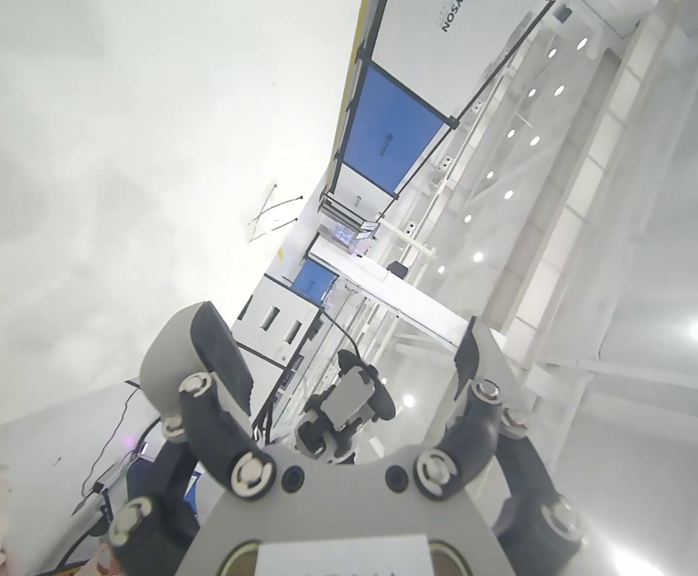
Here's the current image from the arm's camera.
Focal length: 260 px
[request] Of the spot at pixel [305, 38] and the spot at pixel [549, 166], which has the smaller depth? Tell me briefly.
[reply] The spot at pixel [305, 38], by the look of it.
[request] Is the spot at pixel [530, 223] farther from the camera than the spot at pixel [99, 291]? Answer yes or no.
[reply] Yes
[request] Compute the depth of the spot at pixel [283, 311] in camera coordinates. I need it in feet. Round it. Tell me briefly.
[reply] Estimated at 4 ft.
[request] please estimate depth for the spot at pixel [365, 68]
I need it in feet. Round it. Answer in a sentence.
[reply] It's 7 ft away.
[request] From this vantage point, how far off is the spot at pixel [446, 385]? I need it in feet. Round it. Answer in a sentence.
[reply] It's 13 ft away.
